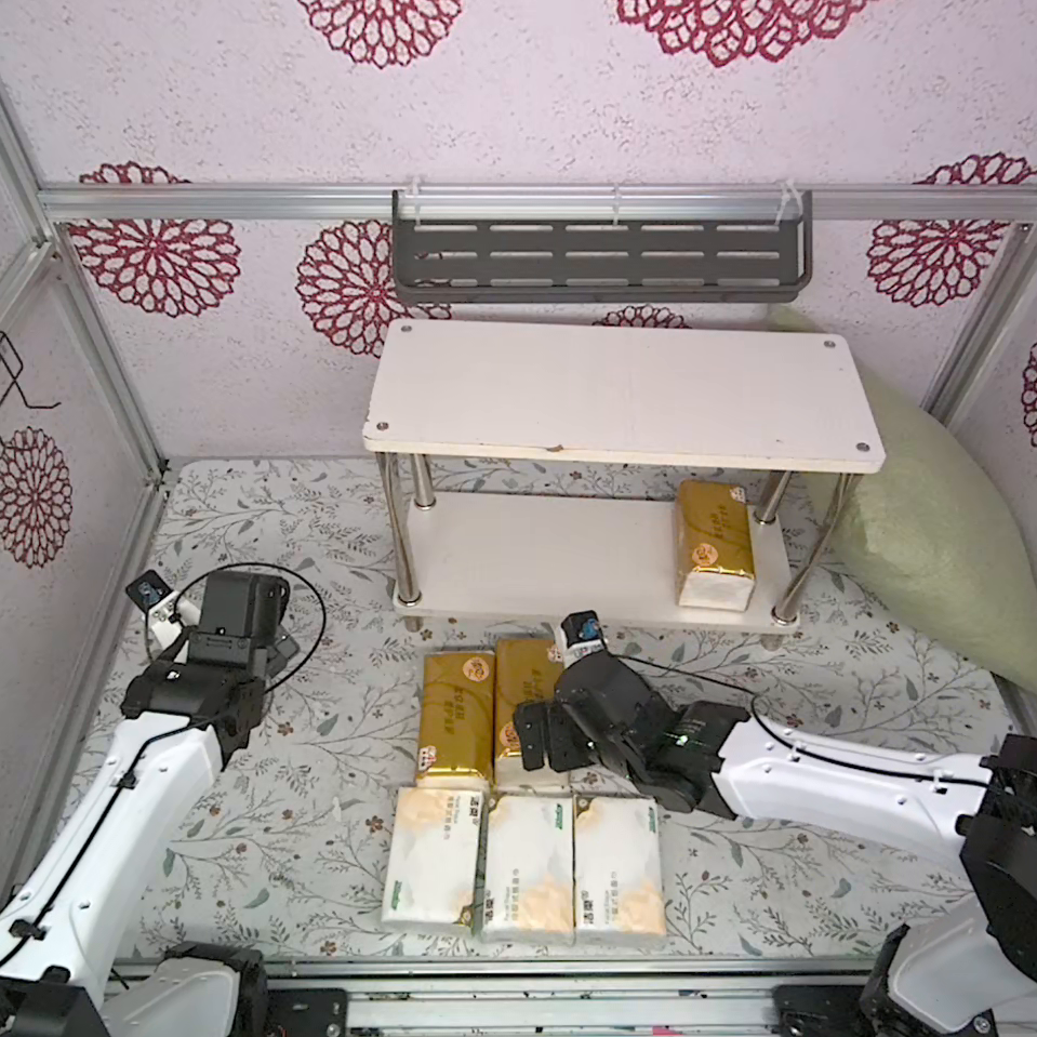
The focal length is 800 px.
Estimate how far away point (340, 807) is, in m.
0.898
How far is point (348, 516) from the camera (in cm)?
117.3
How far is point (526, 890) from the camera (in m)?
0.784
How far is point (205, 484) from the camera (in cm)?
121.7
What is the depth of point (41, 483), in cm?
99.5
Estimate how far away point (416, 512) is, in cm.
110.1
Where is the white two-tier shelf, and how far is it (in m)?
(794, 397), 0.813 m
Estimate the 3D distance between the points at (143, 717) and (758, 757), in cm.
43.1
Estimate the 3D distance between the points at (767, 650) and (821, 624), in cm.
8.9
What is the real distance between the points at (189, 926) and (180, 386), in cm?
72.5
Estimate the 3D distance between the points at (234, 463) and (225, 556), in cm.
18.8
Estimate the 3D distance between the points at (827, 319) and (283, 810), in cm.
94.5
